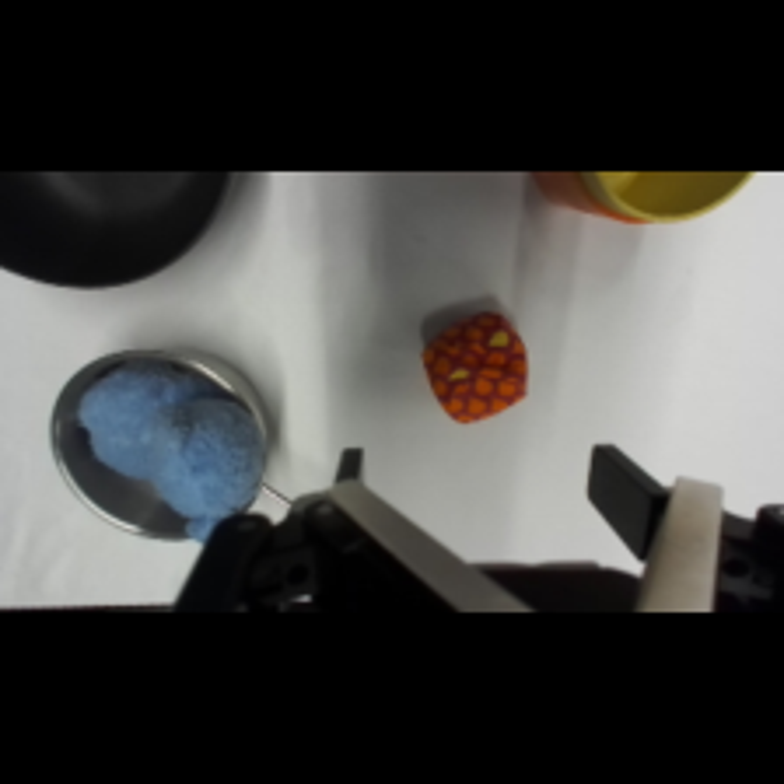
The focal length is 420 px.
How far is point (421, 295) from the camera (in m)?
0.29
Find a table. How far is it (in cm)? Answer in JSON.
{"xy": [369, 316], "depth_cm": 28.9}
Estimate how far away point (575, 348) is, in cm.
30.1
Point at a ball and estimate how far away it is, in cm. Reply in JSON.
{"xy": [474, 365], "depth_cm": 24.6}
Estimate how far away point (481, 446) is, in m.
0.32
